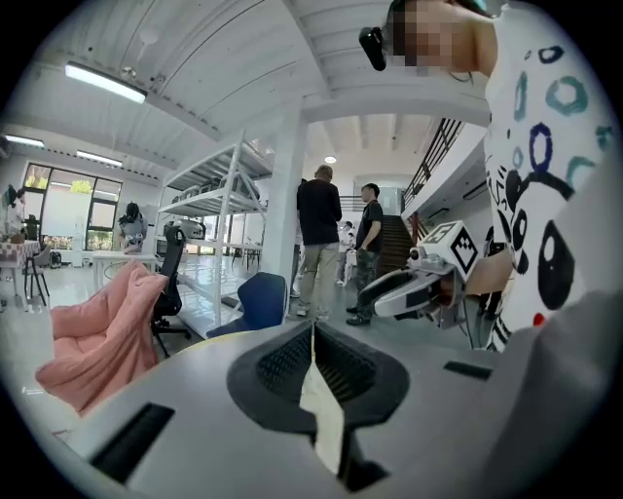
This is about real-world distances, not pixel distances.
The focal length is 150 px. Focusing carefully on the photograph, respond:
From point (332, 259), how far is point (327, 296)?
0.36 metres

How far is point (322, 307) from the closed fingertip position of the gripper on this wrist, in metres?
1.38

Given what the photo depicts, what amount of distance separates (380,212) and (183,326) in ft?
8.21

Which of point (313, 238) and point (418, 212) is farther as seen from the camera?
point (418, 212)

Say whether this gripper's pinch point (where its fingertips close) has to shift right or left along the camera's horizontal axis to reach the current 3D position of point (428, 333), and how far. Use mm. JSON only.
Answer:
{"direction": "right", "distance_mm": 1236}

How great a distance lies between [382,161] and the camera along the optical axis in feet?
21.01

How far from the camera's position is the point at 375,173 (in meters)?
6.62

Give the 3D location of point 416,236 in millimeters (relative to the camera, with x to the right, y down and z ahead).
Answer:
(3396, -384, 4118)

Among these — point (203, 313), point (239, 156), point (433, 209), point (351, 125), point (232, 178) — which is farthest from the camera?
point (351, 125)

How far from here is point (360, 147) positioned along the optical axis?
643.7 cm

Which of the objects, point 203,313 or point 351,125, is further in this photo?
point 351,125

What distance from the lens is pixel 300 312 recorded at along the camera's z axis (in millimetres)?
1594

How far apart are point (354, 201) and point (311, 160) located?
3418 millimetres

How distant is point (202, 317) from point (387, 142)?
864.3 centimetres

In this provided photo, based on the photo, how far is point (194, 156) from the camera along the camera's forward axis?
229.2cm

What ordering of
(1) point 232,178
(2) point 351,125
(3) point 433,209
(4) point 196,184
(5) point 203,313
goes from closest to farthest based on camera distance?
1. (1) point 232,178
2. (5) point 203,313
3. (4) point 196,184
4. (3) point 433,209
5. (2) point 351,125

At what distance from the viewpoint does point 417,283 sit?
18.0 centimetres

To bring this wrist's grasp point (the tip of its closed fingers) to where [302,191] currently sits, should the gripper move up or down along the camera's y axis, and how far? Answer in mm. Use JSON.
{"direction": "up", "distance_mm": 621}

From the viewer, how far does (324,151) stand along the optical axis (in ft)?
23.33

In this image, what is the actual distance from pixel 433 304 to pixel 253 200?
1430 mm

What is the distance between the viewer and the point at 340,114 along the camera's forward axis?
1365 millimetres

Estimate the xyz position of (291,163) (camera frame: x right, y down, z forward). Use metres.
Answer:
(-0.184, -0.844, 1.333)

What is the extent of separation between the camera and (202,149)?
214.9cm

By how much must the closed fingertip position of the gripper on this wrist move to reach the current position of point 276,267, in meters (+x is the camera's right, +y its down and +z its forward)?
(-0.312, 0.123, 1.208)

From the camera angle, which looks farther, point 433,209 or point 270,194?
point 433,209

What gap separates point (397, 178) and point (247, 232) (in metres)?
8.18

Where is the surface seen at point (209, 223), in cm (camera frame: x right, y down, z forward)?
(-451.3, -110.9, 582.9)
